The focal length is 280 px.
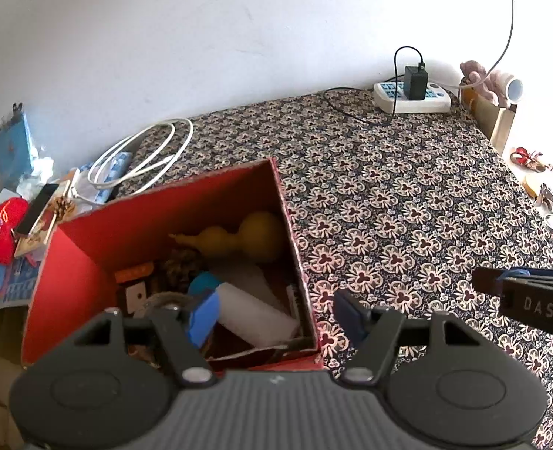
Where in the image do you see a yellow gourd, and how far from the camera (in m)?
[241, 236], 0.301 m

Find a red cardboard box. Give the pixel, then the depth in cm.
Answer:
(74, 255), 30.0 cm

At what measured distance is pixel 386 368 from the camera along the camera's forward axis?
62mm

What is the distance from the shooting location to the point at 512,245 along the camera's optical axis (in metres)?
0.287

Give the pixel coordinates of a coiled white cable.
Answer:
[141, 155]

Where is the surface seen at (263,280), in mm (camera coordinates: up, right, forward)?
(-61, -14, 297)

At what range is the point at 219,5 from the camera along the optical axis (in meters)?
0.445

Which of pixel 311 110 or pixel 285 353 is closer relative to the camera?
pixel 285 353

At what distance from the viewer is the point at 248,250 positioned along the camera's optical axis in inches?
11.77

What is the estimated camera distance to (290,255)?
0.313 metres

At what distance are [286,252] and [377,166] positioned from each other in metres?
0.225

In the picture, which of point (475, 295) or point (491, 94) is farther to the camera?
point (491, 94)

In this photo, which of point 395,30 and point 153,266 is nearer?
point 153,266

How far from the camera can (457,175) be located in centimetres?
37.9

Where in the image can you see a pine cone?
[182, 266]

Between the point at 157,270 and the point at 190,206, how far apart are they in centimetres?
11.7

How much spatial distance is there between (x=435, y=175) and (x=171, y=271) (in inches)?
16.18

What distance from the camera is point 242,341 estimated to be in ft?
0.911

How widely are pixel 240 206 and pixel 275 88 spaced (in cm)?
41.8

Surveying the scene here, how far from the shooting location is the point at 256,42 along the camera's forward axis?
1.681 feet

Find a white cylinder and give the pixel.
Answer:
(255,314)

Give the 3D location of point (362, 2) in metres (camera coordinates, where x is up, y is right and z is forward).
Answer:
(0.472, 0.179, 0.423)
